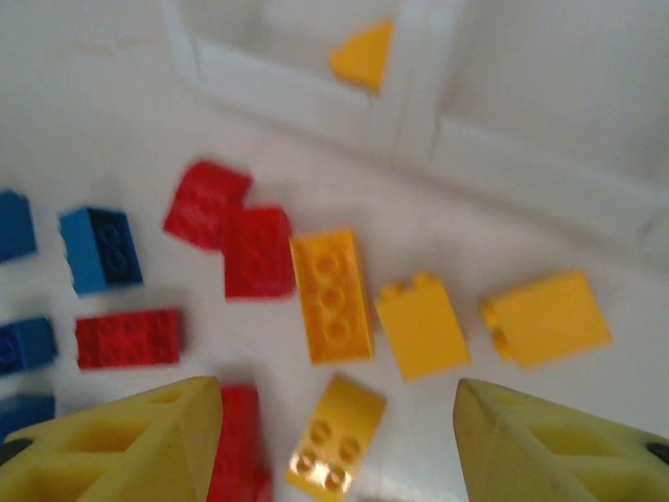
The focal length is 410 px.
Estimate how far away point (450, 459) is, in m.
0.207
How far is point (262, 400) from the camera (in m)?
0.230
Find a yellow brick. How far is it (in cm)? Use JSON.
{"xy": [328, 455], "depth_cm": 20.0}
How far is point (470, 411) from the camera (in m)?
0.084
